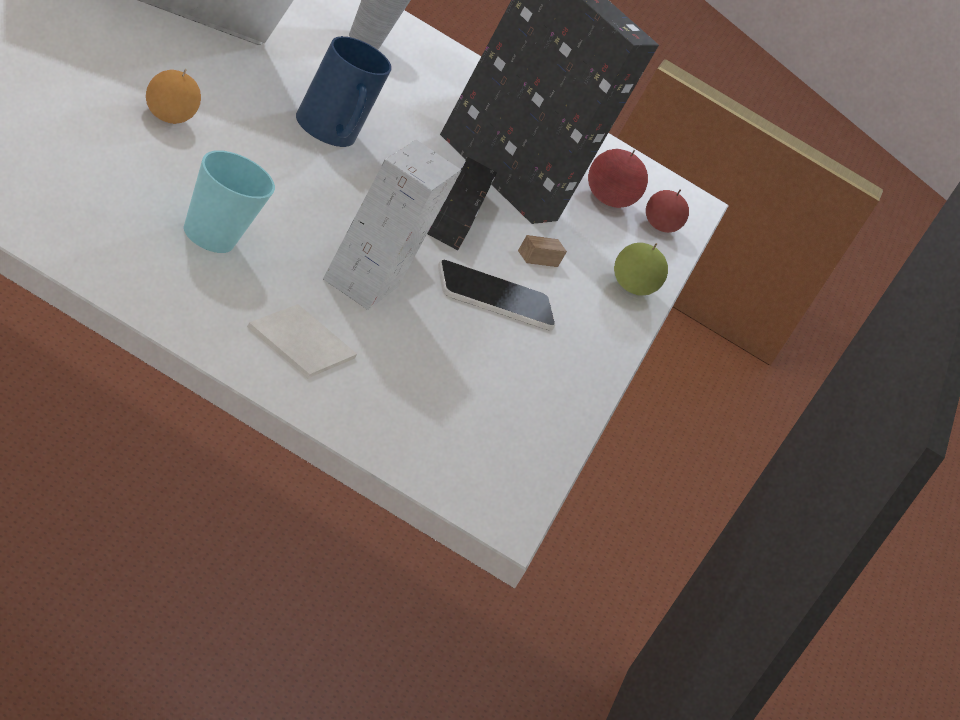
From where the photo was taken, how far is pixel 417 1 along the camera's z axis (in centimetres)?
553.2

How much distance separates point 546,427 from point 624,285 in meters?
0.400

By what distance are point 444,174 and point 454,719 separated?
1.128 metres

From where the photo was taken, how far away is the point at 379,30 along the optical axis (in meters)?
3.199

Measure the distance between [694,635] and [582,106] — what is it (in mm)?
748

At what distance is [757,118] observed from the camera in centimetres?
467.5

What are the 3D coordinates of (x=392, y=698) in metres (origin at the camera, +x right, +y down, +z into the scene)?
(-0.132, 0.509, 3.424)

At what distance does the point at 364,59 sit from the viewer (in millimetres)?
2960

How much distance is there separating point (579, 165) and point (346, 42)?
0.345 metres

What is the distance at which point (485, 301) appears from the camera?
2.782m

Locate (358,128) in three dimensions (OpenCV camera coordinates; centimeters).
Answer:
(-15.7, -30.0, 294.7)

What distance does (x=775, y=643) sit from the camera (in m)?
2.384

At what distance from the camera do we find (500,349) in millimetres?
2724

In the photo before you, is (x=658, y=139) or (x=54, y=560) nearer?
(x=54, y=560)

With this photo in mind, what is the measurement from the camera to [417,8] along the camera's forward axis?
549.9cm

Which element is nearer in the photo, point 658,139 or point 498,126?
point 498,126

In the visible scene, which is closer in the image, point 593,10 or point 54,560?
point 593,10

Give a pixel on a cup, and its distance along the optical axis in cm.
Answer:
(226, 200), 255.2 cm
